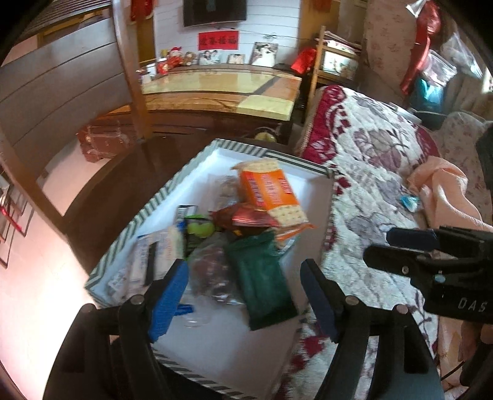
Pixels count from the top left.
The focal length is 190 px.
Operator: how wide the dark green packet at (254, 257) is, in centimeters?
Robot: 4.5 cm
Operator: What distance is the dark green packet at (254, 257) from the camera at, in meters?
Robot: 0.183 m
